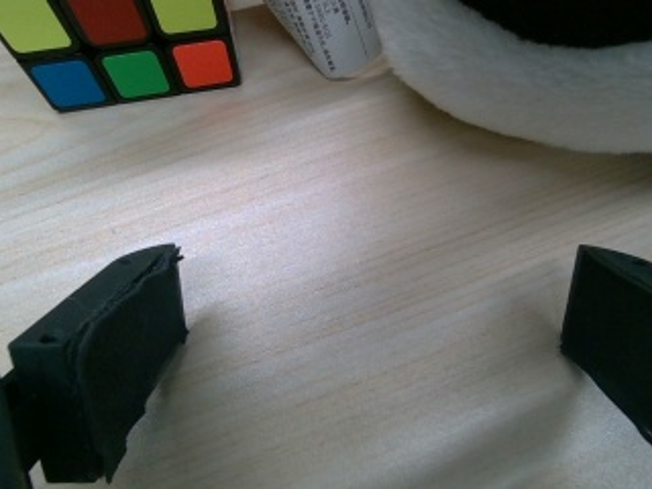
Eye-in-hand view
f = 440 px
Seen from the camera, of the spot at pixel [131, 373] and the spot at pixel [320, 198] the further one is the spot at pixel [320, 198].
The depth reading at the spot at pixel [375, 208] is 11.6 cm.
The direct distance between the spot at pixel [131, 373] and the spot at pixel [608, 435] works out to 9.3 cm.
